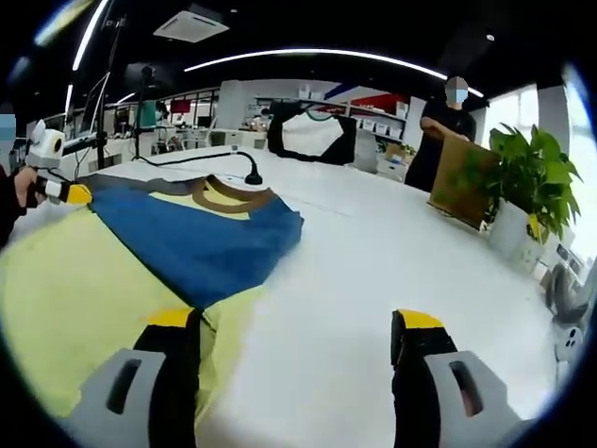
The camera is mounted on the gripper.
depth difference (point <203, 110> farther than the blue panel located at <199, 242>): 542.6 centimetres
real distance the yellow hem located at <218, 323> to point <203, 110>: 757.3 centimetres
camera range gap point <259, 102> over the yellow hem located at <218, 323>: 488.0 centimetres
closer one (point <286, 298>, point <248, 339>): point <248, 339>
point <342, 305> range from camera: 14.8 centimetres
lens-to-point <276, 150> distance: 92.8 centimetres
